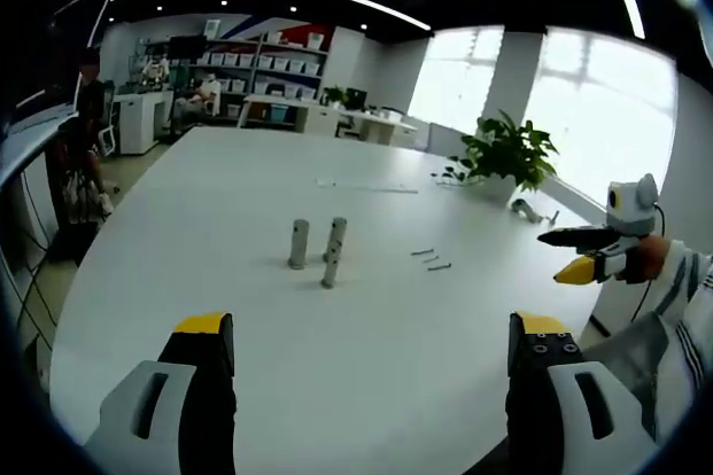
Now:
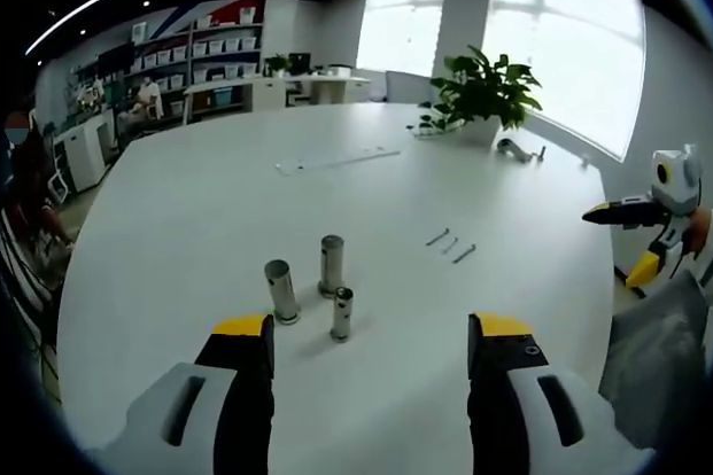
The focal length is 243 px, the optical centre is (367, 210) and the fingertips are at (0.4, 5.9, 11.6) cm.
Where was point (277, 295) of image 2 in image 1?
[296, 242]
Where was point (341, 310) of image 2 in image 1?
[333, 264]
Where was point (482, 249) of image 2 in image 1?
[456, 268]
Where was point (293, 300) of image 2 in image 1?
[304, 256]
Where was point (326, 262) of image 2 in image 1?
[333, 233]
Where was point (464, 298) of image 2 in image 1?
[427, 292]
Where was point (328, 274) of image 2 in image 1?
[332, 243]
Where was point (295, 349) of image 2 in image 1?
[295, 285]
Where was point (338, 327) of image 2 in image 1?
[327, 277]
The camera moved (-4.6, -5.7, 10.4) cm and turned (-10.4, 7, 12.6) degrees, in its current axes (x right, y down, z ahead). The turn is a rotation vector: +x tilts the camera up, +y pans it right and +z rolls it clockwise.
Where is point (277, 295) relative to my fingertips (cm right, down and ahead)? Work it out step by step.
Match in image 1: (296, 242)
Lens distortion: too large to triangulate
Depth ≈ 17.3 cm
Right of the camera ≈ -7.1 cm
Down from the camera ≈ 6.7 cm
Offset = (right, down, depth) − fingertips = (-7.1, 6.7, 17.3) − (0.4, 5.9, 11.6) = (-7.5, 0.8, 5.7) cm
Would closing now pinch that exact spot? no
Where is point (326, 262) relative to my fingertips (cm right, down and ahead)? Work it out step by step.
Match in image 1: (333, 233)
Lens distortion: small
With the camera's turn undone = (333, 233) rotated by (10.4, -7, -12.6) degrees = (304, 199)
Parallax in y = 199 − 262 = -63 px
Pixels from centre = 199 − 210 = -11 px
Depth = (focal length × move down − pixels from centre × move ahead) / parallax = (243 × (-5.7) − (-11) × 10.4) / (-63) = (-1385.1 − (-114.4)) / (-63) = -1270.7 / (-63) = 20.2 cm
Right of the camera = (x − centre x) × depth / focal length = (326 − 367) × 20.2 / 243 = -3.4 cm
Down from the camera = (y − centre y) × depth / focal length = (262 − 210) × 20.2 / 243 = 4.3 cm
Offset = (right, down, depth) − fingertips = (-3.4, 4.3, 20.2) − (0.4, 5.9, 11.6) = (-3.8, -1.6, 8.6) cm
Would closing now pinch that exact spot? no
